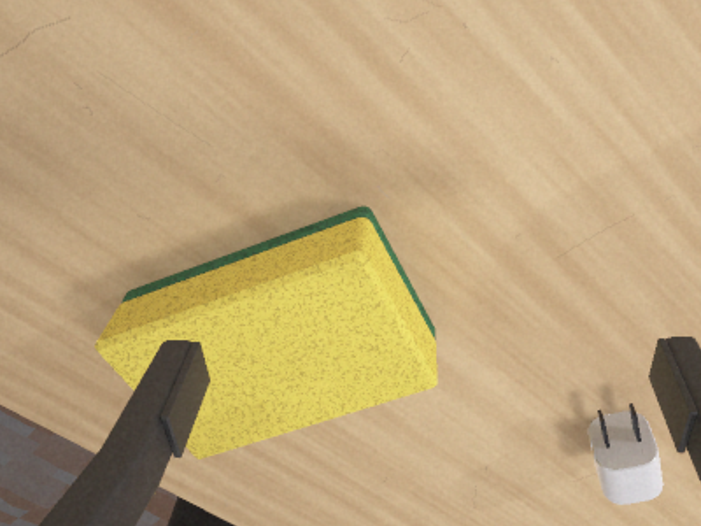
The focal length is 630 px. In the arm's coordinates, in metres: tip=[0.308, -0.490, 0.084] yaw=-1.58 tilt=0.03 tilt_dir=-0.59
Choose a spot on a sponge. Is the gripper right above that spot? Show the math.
Sponge: pixel (284, 332)
Where the gripper would land: (426, 199)
Offset right in the picture ≈ -0.047 m
Offset up in the picture ≈ -0.032 m
Picture right, in the arm's axes = (cos(yaw), sin(yaw)) = (cos(-1.58), sin(-1.58)) = (-0.009, -1.000)
Picture up, in the arm's axes = (-sin(yaw), cos(yaw)) = (1.000, -0.009)
Move = offset right × picture right + offset up × picture up = -0.047 × (-0.009, -1.000) + (-0.032) × (1.000, -0.009) = (-0.032, 0.047) m
Target = tip + move = (0.308, -0.490) + (-0.032, 0.047) = (0.276, -0.443) m
Length of the move = √((-0.032)² + 0.047²) = 0.057 m
Lined up (within 0.02 m)? 0.057 ≥ 0.02, so no
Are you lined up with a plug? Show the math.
Plug: pixel (626, 456)
Where the gripper would land: (426, 199)
Offset right in the picture ≈ 0.079 m
Offset up in the picture ≈ -0.107 m
Picture right, in the arm's axes = (cos(yaw), sin(yaw)) = (cos(-1.58), sin(-1.58)) = (-0.009, -1.000)
Picture up, in the arm's axes = (-sin(yaw), cos(yaw)) = (1.000, -0.009)
Move = offset right × picture right + offset up × picture up = 0.079 × (-0.009, -1.000) + (-0.107) × (1.000, -0.009) = (-0.108, -0.078) m
Target = tip + move = (0.308, -0.490) + (-0.108, -0.078) = (0.200, -0.568) m
Length of the move = √((-0.108)² + (-0.078)²) = 0.133 m
Lined up (within 0.02 m)? 0.133 ≥ 0.02, so no
